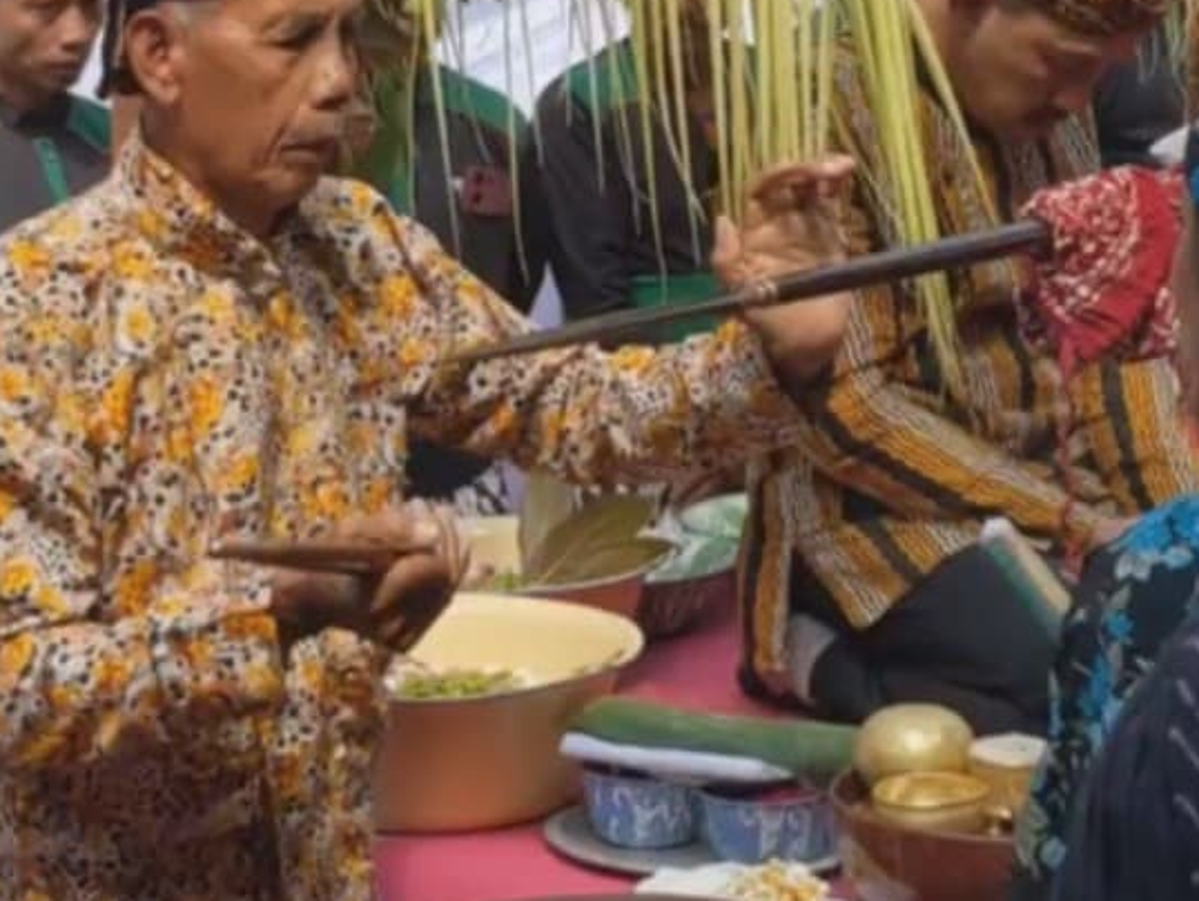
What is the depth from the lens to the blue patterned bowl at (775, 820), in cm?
281.4
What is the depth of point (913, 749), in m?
2.59
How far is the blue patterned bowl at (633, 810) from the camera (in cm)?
291.4
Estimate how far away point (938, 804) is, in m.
2.49
